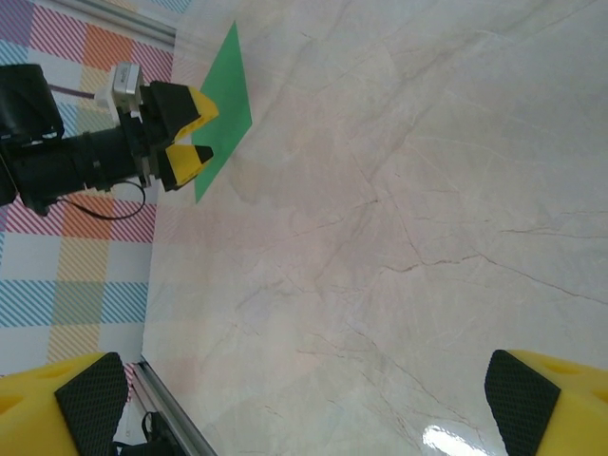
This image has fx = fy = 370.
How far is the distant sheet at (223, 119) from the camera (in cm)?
49.2
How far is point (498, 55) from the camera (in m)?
0.195
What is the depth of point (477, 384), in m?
0.187
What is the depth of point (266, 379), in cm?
35.2
